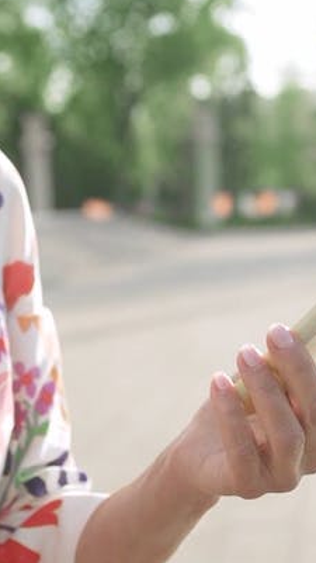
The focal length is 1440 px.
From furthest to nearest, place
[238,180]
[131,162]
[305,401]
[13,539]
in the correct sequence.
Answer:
[238,180] → [131,162] → [13,539] → [305,401]

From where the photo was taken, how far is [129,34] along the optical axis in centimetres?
4966

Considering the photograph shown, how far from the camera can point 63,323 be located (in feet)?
49.9

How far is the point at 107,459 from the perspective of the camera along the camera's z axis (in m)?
7.31

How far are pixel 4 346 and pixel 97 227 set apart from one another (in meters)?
32.9

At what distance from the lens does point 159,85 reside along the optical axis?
49755 mm

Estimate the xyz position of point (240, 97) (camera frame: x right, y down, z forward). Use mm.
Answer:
(3345, -7395, 57975)

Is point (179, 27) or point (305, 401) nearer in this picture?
point (305, 401)

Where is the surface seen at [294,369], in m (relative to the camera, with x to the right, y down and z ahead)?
(0.12, 0.08, 1.30)

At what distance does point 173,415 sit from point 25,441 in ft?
23.3

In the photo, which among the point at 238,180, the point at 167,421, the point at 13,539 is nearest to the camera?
the point at 13,539

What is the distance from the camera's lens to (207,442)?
1.47 metres

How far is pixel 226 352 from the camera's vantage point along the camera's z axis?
11.8m

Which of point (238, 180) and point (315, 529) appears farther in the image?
point (238, 180)

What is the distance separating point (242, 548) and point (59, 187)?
44.9 m

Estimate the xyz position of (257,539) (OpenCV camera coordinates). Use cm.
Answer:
(40, 103, 581)

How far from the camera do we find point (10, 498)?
1.62 metres

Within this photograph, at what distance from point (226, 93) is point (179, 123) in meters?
3.59

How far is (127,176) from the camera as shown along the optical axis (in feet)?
159

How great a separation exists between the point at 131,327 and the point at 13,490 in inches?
506

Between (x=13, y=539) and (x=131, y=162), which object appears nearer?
(x=13, y=539)

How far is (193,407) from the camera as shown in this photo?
30.1ft

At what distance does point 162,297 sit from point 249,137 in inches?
1566
